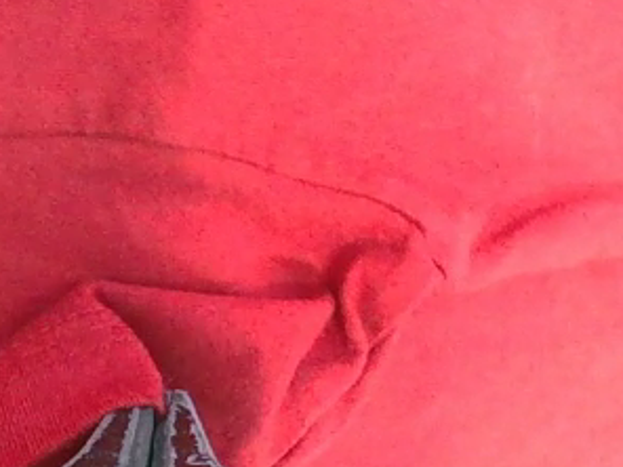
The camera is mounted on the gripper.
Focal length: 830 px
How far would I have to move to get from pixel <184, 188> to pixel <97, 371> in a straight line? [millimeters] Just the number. 37
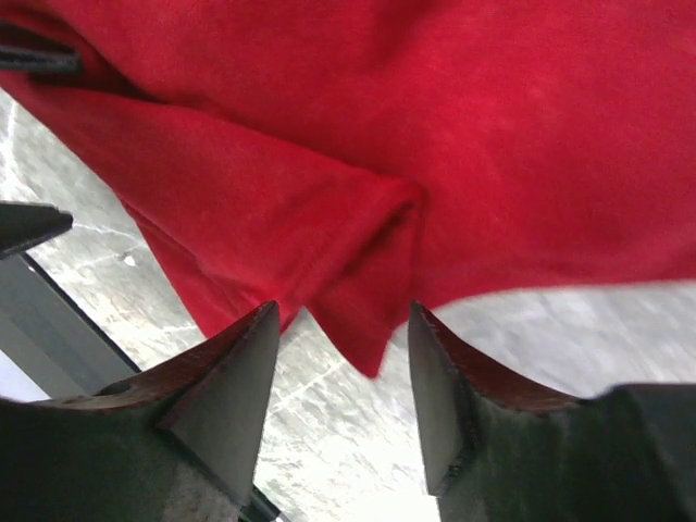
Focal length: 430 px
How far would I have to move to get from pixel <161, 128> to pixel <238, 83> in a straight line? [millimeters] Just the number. 36
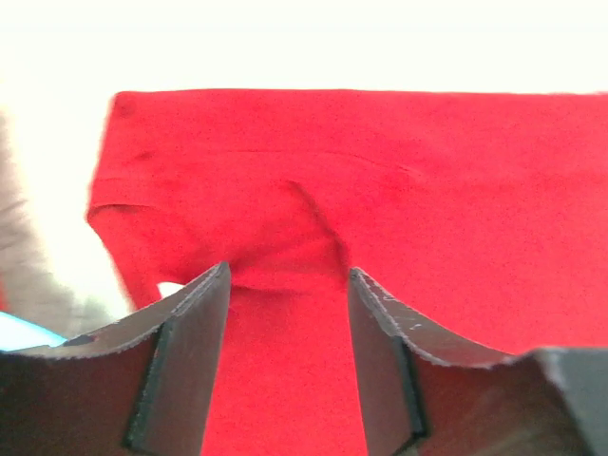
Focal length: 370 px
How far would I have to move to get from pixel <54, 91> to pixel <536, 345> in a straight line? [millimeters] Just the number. 508
